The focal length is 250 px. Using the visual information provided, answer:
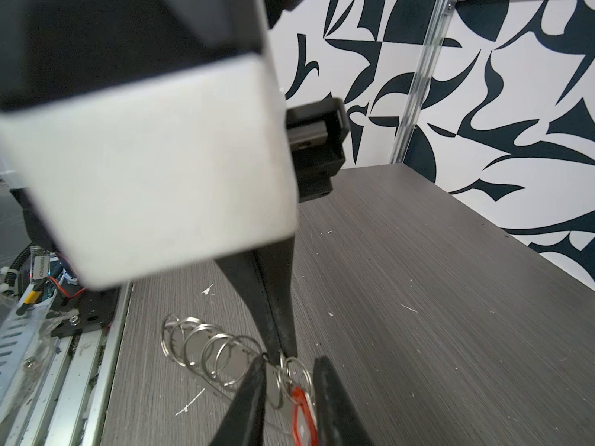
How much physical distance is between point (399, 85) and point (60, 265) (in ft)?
2.788

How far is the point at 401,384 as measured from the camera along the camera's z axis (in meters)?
0.279

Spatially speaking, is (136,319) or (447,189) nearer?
(136,319)

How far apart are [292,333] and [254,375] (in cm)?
3.7

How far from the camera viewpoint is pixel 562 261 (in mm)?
485

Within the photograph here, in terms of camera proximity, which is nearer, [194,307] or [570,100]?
[194,307]

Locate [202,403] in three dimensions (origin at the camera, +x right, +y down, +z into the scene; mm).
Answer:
(-96, 172, 250)

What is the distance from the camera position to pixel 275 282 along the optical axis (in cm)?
10.6

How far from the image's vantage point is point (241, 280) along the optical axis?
10.4 cm

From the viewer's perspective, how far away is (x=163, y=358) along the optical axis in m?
0.280

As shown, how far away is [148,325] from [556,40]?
0.800m

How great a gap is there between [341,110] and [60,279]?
16.98 inches

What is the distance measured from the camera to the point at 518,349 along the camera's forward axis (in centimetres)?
32.8

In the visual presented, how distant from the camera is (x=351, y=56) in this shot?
0.637 metres

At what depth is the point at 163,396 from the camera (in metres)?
0.252

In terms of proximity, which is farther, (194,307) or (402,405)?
(194,307)

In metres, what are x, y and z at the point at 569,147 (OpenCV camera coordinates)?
(0.492, -0.128, 0.464)

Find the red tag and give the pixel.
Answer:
(303, 417)
